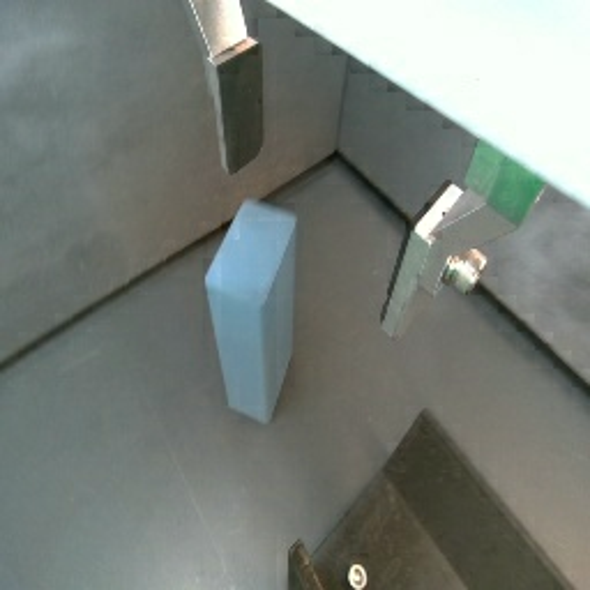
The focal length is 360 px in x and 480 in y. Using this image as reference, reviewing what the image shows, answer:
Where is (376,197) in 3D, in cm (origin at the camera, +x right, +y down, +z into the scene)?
(8.9, -7.5, 36.1)

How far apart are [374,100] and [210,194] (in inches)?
7.03

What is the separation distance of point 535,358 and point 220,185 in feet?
0.919

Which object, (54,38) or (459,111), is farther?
(54,38)

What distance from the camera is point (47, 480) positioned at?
0.748ft

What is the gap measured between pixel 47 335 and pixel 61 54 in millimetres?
158

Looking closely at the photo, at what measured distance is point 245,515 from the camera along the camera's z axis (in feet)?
0.720

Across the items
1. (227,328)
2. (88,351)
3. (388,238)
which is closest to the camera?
(227,328)

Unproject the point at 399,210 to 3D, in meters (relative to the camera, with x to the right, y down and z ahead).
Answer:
(0.106, -0.062, 0.342)

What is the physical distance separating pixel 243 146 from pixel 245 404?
0.143 m

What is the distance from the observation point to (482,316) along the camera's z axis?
0.291m

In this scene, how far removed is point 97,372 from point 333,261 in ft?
0.651

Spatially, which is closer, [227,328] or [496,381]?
[227,328]

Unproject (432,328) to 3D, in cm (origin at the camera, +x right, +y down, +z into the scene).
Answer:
(11.4, 1.8, 28.6)

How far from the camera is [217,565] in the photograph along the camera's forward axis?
0.206m

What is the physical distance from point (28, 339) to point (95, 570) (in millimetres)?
140

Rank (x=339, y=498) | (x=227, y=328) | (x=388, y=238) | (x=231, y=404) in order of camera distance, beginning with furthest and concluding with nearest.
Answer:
1. (x=388, y=238)
2. (x=231, y=404)
3. (x=339, y=498)
4. (x=227, y=328)

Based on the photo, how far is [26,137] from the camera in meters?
0.257

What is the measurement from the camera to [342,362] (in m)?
0.270

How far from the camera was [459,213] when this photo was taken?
3.83 inches

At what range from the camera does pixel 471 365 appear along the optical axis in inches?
10.63

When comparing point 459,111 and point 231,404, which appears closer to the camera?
point 459,111

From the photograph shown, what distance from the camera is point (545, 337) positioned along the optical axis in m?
0.268
